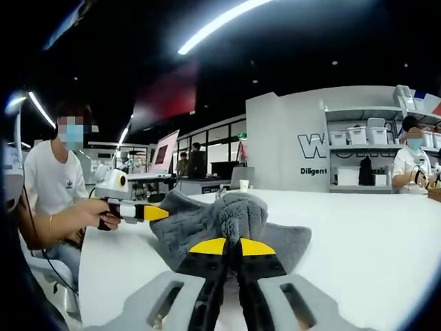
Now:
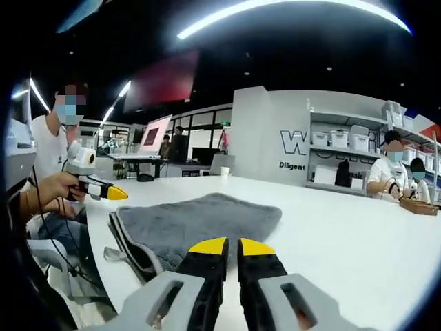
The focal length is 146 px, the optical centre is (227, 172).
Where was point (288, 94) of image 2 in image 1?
[299, 97]
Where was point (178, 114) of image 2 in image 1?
[193, 131]
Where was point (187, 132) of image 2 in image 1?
[205, 148]
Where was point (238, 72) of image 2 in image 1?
[246, 81]
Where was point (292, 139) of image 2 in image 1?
[310, 143]
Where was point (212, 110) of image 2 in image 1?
[227, 123]
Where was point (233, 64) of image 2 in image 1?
[240, 73]
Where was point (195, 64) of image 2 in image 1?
[197, 74]
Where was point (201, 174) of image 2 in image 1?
[221, 189]
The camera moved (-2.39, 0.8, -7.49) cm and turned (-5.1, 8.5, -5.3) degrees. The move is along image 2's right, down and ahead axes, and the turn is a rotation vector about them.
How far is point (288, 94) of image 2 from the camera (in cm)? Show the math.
In image 1: (299, 97)
Lens distortion: too large to triangulate
Estimated depth ≈ 262.3 cm
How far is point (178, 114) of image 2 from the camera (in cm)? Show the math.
In image 1: (193, 131)
Lens distortion: too large to triangulate
Estimated depth ≈ 514.9 cm
